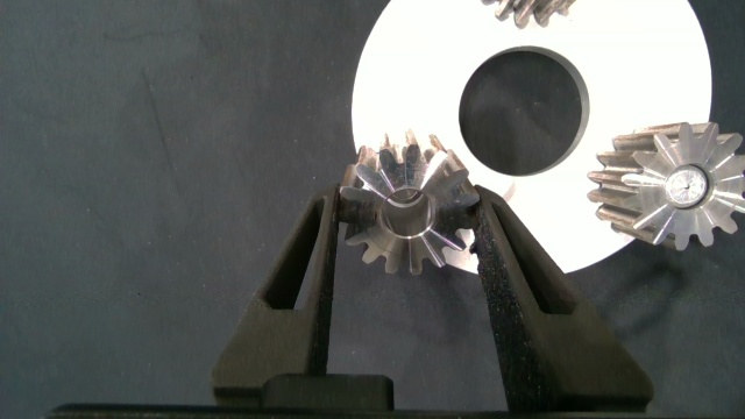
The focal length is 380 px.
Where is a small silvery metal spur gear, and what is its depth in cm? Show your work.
Position in the image: (410, 196)
Endpoints: (341, 199), (471, 205)
Size in pixels = √((471 - 341)² + (205 - 199)²) = 130 px
Physical size ≈ 4.0 cm
Depth = focal length · physical size / size in pixels = 380 · 4.0 / 130 = 11.7 cm
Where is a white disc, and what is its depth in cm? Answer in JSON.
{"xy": [626, 44], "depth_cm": 14.2}
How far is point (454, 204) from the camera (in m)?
0.113
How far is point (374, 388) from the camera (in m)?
0.061
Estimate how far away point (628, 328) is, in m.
0.168
